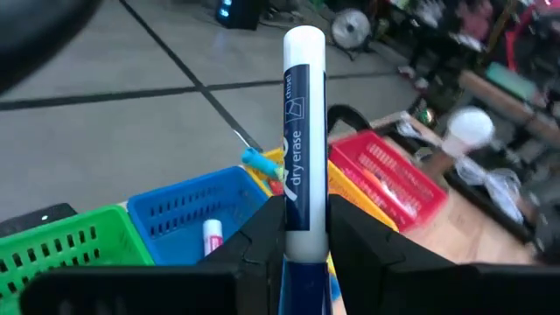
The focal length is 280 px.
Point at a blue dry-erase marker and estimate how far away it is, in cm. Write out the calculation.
Location: (308, 285)
Edges: (284, 170), (325, 170)
Span in pixels = 325 − 284 = 41 px
Actual span ≈ 1.5 cm
Distance = focal length × actual span ÷ span in pixels = 280 × 1.5 ÷ 41 = 10.2 cm
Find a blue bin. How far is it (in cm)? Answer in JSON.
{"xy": [222, 196], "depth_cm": 29.2}
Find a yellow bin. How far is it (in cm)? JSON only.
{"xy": [343, 187], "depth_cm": 34.3}
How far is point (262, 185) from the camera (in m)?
0.28
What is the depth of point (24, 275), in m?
0.19
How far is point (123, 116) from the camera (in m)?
1.58
